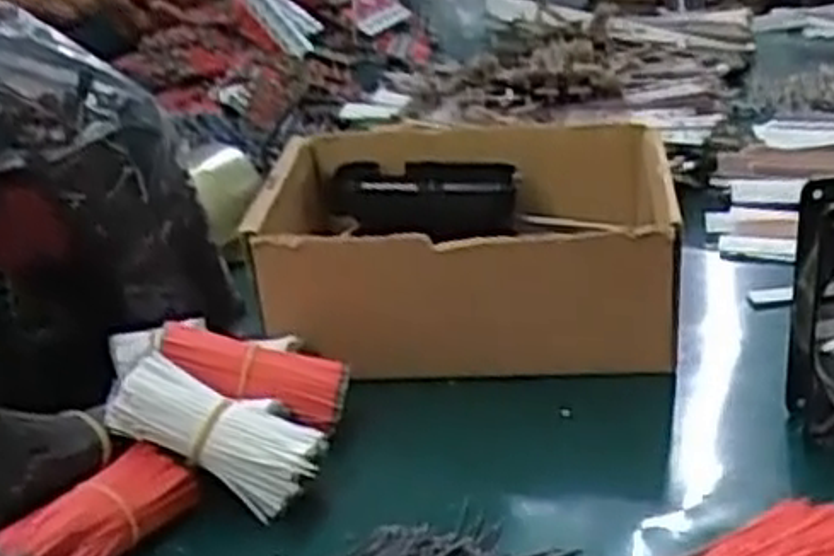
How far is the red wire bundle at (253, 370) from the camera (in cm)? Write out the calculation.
Edges: (162, 353), (344, 399)
Actual size: about 9.1 cm
Apparent size = sqrt((344 - 162)^2 + (399 - 353)^2) = 188 px
Focal length: about 1170 px
Distance = focal length * actual size / apparent size = 1170 * 9.1 / 188 = 56.6 cm
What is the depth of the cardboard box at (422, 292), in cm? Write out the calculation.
Edges: (247, 255), (681, 250)
Actual size: about 25.0 cm
Apparent size = sqrt((681 - 247)^2 + (255 - 250)^2) = 434 px
Distance = focal length * actual size / apparent size = 1170 * 25.0 / 434 = 67.4 cm
